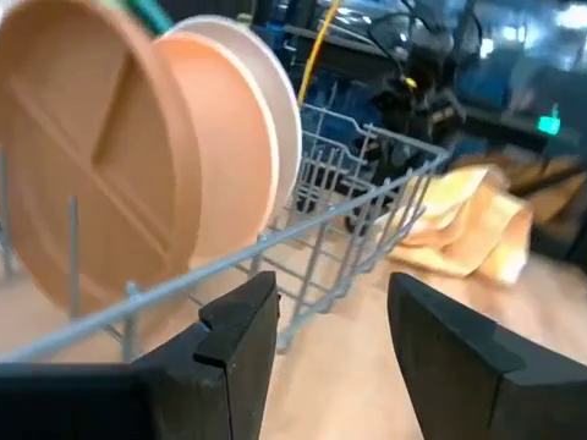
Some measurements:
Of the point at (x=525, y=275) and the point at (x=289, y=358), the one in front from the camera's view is the point at (x=289, y=358).
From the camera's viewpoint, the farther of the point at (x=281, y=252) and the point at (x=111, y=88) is the point at (x=281, y=252).
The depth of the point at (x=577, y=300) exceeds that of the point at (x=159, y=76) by 37.1cm.
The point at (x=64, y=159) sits 24.8cm from the camera.
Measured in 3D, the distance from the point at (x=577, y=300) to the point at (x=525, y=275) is 7.1cm.
